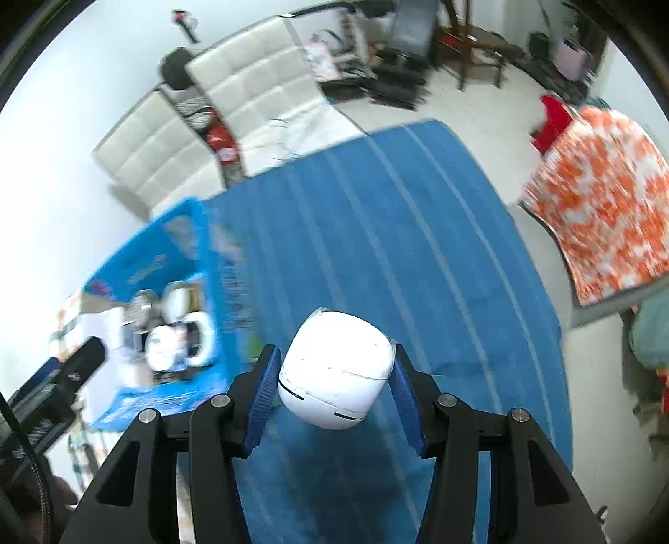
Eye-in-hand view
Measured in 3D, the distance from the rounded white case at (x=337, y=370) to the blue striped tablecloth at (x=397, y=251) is 23.5 centimeters.
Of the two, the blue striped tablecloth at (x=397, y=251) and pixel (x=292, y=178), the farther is pixel (x=292, y=178).
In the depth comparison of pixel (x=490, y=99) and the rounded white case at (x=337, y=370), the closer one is the rounded white case at (x=337, y=370).
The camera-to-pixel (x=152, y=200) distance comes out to 89.1 centimeters.
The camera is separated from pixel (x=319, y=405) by 9.9 centimeters.
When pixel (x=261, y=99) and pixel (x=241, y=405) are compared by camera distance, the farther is pixel (x=261, y=99).
